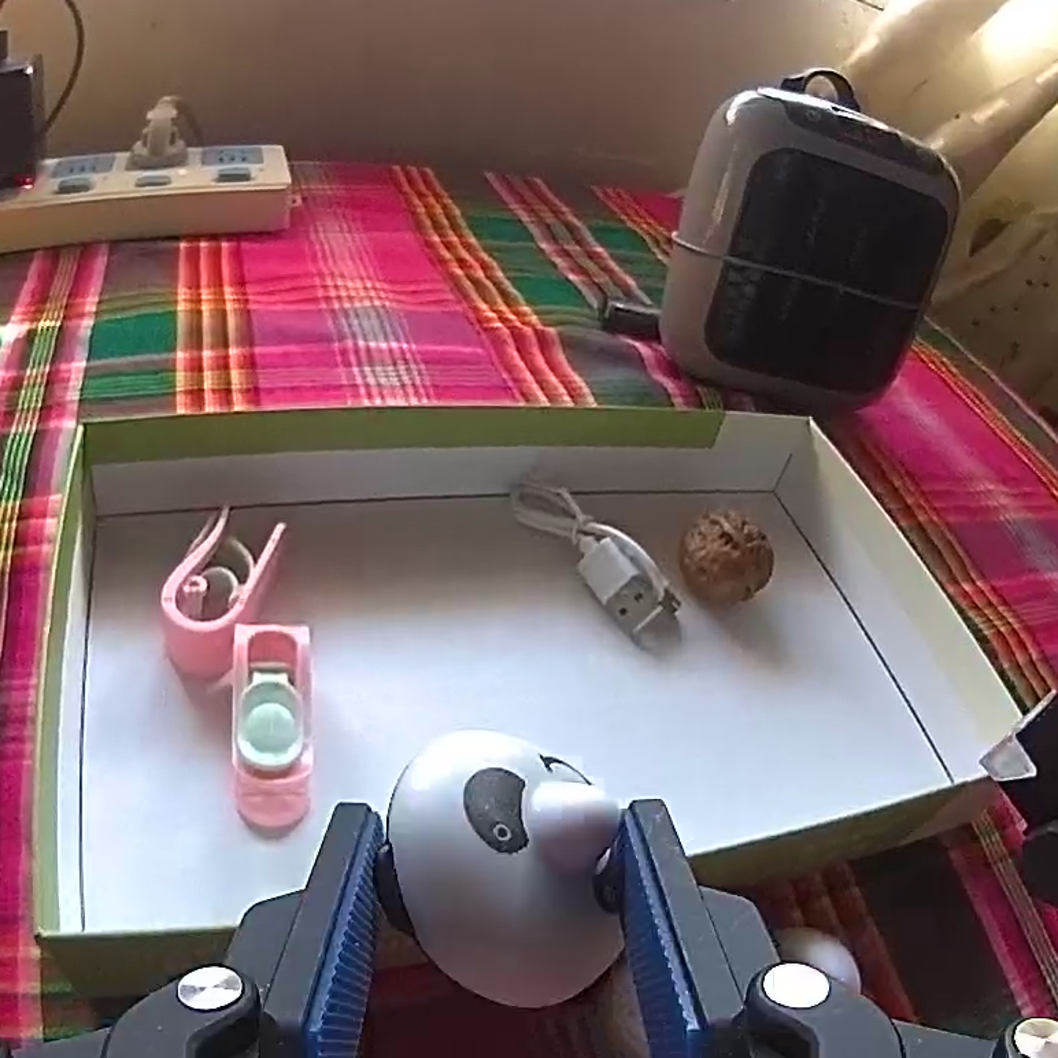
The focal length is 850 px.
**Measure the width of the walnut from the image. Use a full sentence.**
The breadth of the walnut is about 3.0 cm.

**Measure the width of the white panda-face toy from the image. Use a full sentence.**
The breadth of the white panda-face toy is about 2.8 cm.

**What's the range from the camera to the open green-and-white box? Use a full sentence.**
The scene depth at the open green-and-white box is 15.9 cm.

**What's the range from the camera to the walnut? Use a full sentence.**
The camera's distance to the walnut comes out to 24.2 cm.

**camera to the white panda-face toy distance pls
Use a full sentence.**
The scene depth at the white panda-face toy is 10.9 cm.

